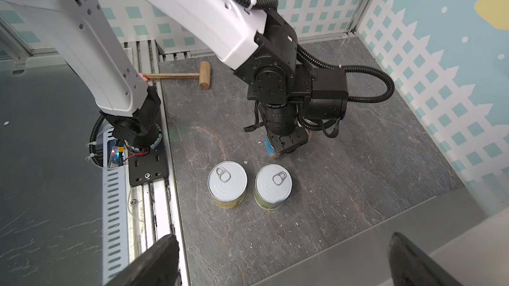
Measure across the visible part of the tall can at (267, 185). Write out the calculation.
Real span: about 7.4 cm
Edges: (254, 184), (291, 189)
Span in the image = sqrt((291 - 254)^2 + (189 - 184)^2) = 37 px
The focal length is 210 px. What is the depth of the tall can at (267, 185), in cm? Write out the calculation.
Distance from the camera = focal length * real span / span in the image = 210 * 7.4 / 37 = 42.0 cm
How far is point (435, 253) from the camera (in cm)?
13.3
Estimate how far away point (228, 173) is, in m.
0.43
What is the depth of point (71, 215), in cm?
39.6
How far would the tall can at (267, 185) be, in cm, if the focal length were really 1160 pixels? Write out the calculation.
Distance from the camera = focal length * real span / span in the image = 1160 * 7.4 / 37 = 232.0 cm
